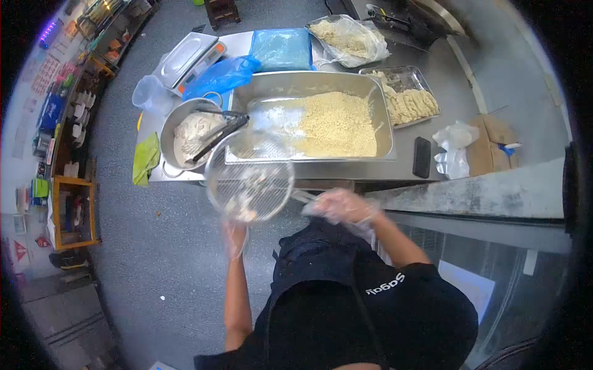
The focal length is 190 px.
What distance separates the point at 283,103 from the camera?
67.1 cm

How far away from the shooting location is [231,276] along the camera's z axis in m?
0.452

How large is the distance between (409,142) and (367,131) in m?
0.223

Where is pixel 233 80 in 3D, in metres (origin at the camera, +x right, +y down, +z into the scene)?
(-0.171, -0.340, 0.513)

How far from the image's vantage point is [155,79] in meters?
0.533

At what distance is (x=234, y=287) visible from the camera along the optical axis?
43.5 centimetres

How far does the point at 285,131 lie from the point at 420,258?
57.6 cm

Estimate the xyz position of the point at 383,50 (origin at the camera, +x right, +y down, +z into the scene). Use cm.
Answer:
(41.0, -59.2, 58.1)

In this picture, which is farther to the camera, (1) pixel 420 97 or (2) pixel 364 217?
(1) pixel 420 97

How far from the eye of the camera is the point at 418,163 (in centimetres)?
63.5

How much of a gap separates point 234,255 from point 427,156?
0.793m

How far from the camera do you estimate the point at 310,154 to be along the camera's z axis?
654 millimetres

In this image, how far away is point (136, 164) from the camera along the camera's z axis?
2.074 feet

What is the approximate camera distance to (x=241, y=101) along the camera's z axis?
0.621 meters

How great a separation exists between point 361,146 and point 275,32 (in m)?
0.619

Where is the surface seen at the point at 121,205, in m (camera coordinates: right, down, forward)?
(-1.508, 0.154, 1.232)

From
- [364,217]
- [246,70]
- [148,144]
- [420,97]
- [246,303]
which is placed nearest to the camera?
[364,217]

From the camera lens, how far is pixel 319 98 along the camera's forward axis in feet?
2.119

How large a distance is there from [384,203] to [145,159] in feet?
4.102

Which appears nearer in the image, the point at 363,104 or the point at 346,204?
the point at 346,204

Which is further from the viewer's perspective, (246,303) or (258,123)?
(258,123)

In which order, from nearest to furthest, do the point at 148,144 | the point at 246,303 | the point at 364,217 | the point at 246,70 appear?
the point at 364,217 → the point at 246,303 → the point at 246,70 → the point at 148,144

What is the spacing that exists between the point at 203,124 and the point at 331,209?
1.642 feet
